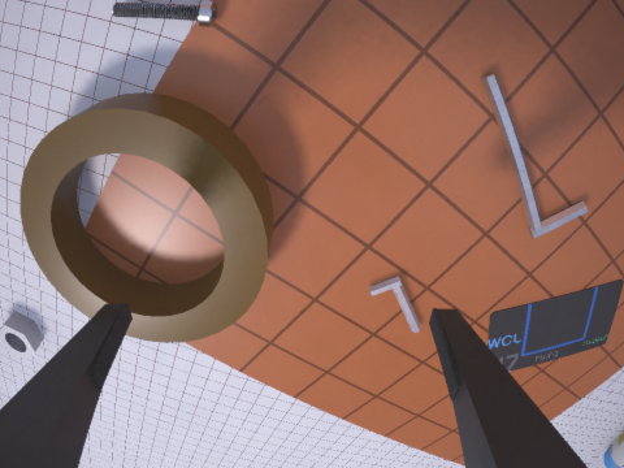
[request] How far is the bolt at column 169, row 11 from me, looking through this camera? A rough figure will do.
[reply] 0.12 metres
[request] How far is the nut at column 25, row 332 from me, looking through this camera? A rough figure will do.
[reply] 0.20 metres
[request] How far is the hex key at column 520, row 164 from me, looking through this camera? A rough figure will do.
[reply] 0.15 metres
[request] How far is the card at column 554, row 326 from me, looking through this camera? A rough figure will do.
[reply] 0.21 metres
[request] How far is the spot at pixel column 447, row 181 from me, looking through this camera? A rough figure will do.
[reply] 0.16 metres
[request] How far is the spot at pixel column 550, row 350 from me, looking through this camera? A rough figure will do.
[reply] 0.22 metres
